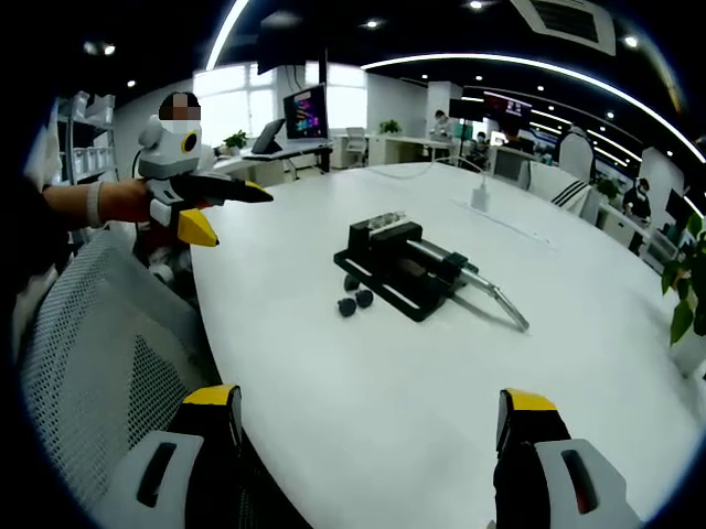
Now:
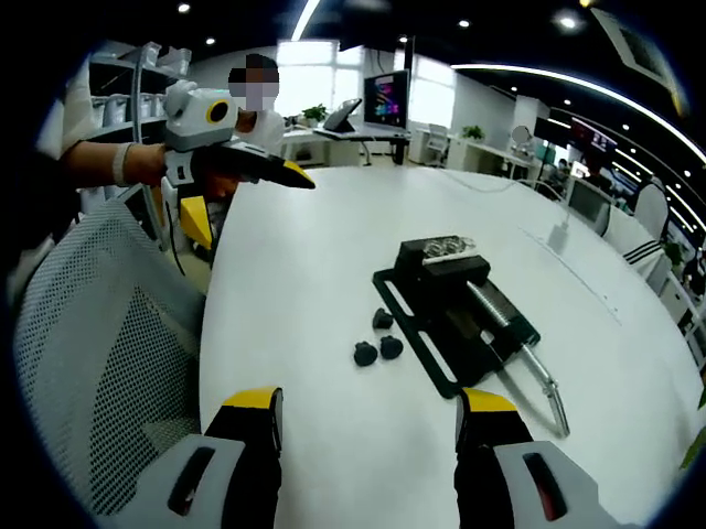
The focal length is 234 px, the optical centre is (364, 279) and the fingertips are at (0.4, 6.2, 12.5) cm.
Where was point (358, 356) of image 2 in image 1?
[342, 308]
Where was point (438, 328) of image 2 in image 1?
[395, 278]
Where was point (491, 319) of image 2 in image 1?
[431, 258]
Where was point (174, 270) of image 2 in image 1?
[169, 291]
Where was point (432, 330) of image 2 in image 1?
[391, 280]
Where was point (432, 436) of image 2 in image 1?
[417, 352]
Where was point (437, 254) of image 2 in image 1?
[378, 226]
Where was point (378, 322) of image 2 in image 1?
[349, 284]
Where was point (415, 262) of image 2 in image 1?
[363, 237]
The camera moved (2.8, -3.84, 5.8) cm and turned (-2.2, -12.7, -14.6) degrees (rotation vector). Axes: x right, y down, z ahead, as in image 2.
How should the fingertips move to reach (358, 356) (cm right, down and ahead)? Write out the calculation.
Same point in image 1: (342, 308)
Lens distortion: small
Corrected for the turn = (342, 308) rotated by (2.2, 12.7, 14.6) degrees = (388, 299)
Disparity in y = 299 - 356 = -57 px
Pixels from centre = 299 - 279 = 20 px
Depth = (focal length * move down - pixels from centre * move ahead) / disparity = (234 * (-3.84) - 20 * 5.8) / (-57) = (-898.56 - 116) / (-57) = -1014.56 / (-57) = 17.8 cm
Right of the camera: about -0.5 cm
Down from the camera: about 6.1 cm
From the fingertips = (right, down, depth) - fingertips = (-0.5, 6.1, 17.8) - (0.4, 6.2, 12.5) = (-0.9, -0.1, 5.3) cm
If I closed now, would that point be between the fingertips? no
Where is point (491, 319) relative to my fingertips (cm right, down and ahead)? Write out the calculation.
Same point in image 1: (431, 258)
Lens distortion: too large to triangulate
Depth: about 17.7 cm
Right of the camera: about 10.8 cm
Down from the camera: about 3.3 cm
From the fingertips = (right, down, depth) - fingertips = (10.8, 3.3, 17.7) - (0.4, 6.2, 12.5) = (10.4, -2.9, 5.2) cm
If I closed now, would that point be between the fingertips? no
